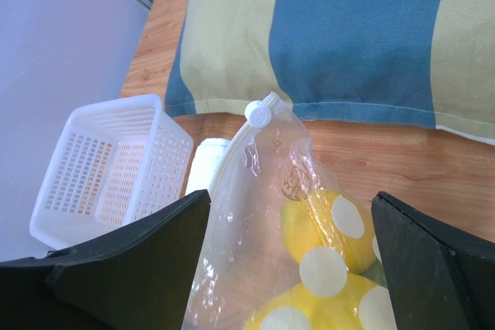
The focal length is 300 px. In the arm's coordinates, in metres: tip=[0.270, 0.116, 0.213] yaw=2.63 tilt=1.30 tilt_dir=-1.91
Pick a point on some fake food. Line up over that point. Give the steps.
Fake food: pixel (323, 223)
Where the gripper would land: (328, 214)
Offset right in the image: about -0.004 m
Offset up in the image: about -0.006 m
Image right, in the arm's axes = (cos(yaw), sin(yaw)) = (cos(2.63), sin(2.63)) = (-0.872, 0.490)
Image up, in the arm's axes = (-sin(yaw), cos(yaw)) = (-0.490, -0.872)
Move = offset right * image right + offset up * image up = -0.004 * (-0.872, 0.490) + (-0.006) * (-0.490, -0.872) = (0.006, 0.003) m
New position = tip + move = (0.270, 0.116) + (0.006, 0.003) = (0.276, 0.119) m
Length of the move = sqrt(0.006^2 + 0.003^2) = 0.007 m
Lined up before moving (within 0.02 m)? 0.007 < 0.02, so yes
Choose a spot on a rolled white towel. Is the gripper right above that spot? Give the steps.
Rolled white towel: pixel (206, 162)
Where the gripper would land: (328, 214)
Offset right in the image: about -0.219 m
Offset up in the image: about 0.112 m
Image right, in the arm's axes = (cos(yaw), sin(yaw)) = (cos(2.63), sin(2.63)) = (-0.872, 0.490)
Image up, in the arm's axes = (-sin(yaw), cos(yaw)) = (-0.490, -0.872)
Move = offset right * image right + offset up * image up = -0.219 * (-0.872, 0.490) + 0.112 * (-0.490, -0.872) = (0.136, -0.205) m
New position = tip + move = (0.270, 0.116) + (0.136, -0.205) = (0.406, -0.089) m
Length of the move = sqrt(0.136^2 + (-0.205)^2) = 0.246 m
Lined up (within 0.02 m)? 0.246 >= 0.02, so no
